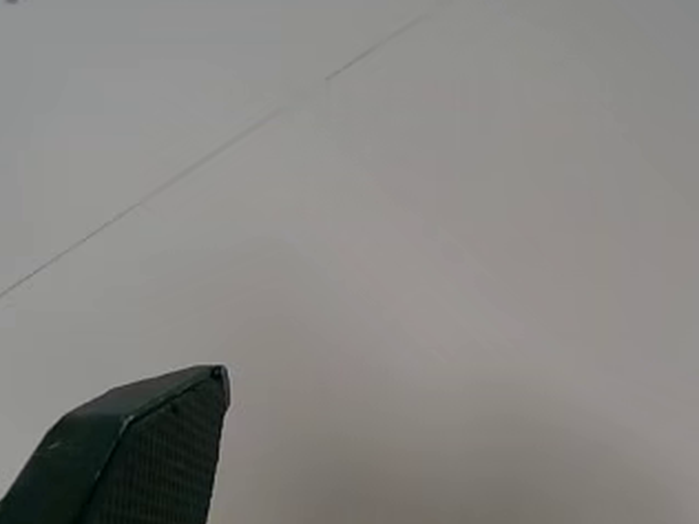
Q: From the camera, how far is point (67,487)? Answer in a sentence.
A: Point (67,487) appears at a camera distance of 2.7 inches.
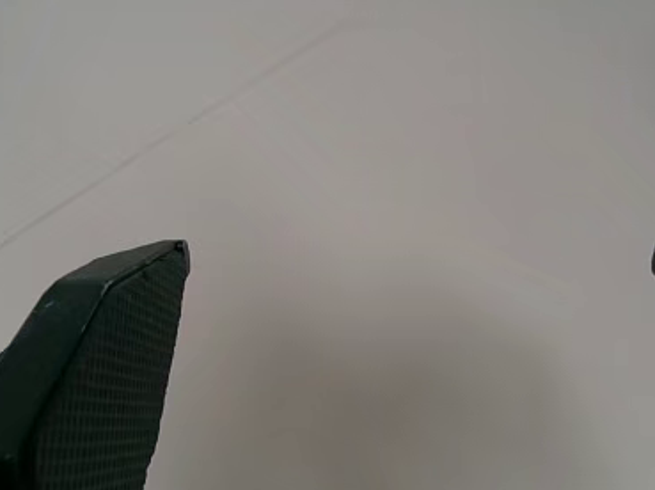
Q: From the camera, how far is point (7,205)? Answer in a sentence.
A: Point (7,205) appears at a camera distance of 10.6 inches.
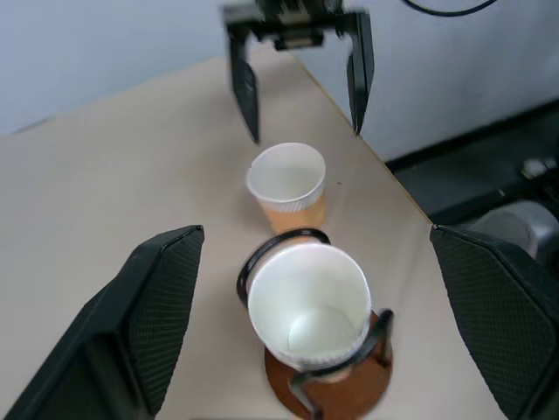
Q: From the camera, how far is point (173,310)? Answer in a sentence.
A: Point (173,310) appears at a camera distance of 3.1 inches.
